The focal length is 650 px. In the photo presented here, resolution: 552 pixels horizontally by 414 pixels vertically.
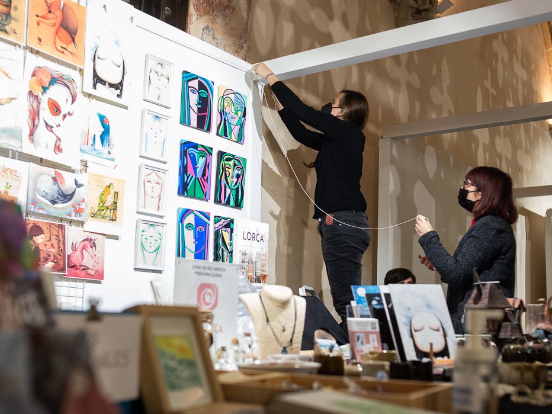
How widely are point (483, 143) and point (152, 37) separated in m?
6.66

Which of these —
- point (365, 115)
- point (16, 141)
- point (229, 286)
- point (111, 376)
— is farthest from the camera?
point (365, 115)

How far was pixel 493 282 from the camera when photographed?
99.9 inches

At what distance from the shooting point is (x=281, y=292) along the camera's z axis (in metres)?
2.25

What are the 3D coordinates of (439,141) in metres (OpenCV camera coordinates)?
(1.96, -0.78, 7.79)

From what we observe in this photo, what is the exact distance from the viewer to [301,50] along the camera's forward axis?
18.4 feet

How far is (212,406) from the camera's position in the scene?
115 cm

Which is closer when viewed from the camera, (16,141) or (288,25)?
(16,141)

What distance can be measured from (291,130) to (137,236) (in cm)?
163

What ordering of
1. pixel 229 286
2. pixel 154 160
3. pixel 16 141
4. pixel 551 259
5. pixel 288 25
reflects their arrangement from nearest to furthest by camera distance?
pixel 229 286 → pixel 16 141 → pixel 154 160 → pixel 288 25 → pixel 551 259

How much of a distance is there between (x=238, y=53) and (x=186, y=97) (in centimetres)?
109

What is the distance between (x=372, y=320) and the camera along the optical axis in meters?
2.11

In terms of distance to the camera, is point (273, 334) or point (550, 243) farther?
point (550, 243)

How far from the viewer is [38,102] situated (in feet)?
9.80

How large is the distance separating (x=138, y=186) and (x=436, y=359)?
6.46 ft

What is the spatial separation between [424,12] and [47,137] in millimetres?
5280

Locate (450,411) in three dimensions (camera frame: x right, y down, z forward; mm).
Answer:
(327, 384, 1220)

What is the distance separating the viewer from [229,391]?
122 cm

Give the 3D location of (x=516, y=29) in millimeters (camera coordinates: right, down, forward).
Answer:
(4071, -2995, 10958)

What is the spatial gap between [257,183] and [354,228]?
73cm

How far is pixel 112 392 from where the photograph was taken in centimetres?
101

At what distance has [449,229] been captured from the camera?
7.10 meters

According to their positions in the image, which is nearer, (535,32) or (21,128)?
(21,128)
